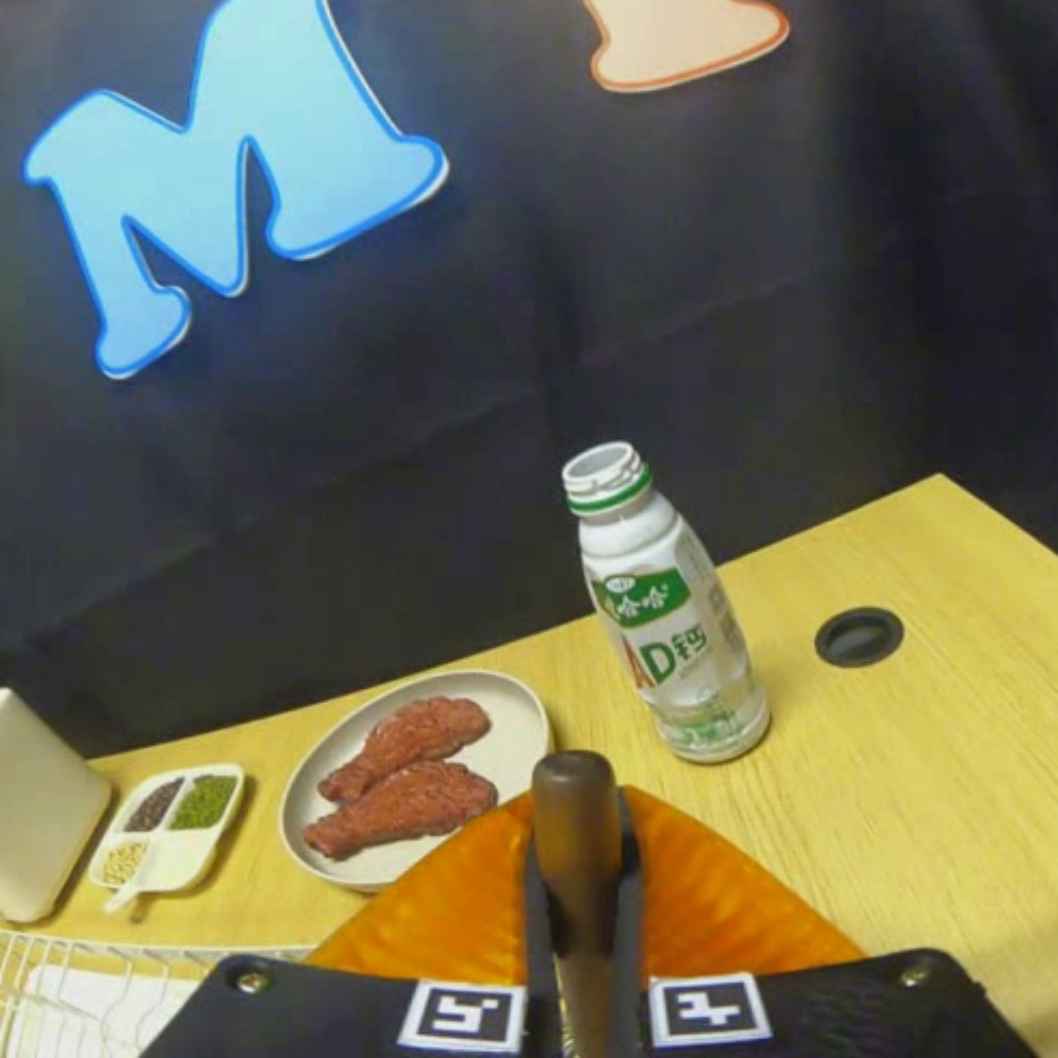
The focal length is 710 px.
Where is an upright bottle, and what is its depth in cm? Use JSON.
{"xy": [669, 610], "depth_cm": 31.4}
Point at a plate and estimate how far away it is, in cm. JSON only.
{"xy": [345, 744], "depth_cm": 47.3}
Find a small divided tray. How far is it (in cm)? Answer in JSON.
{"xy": [171, 828], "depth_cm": 43.2}
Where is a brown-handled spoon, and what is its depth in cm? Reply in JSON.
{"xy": [576, 834], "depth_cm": 10.0}
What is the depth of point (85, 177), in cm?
41.1
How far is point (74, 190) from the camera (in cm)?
41.4
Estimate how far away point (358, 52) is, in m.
0.404
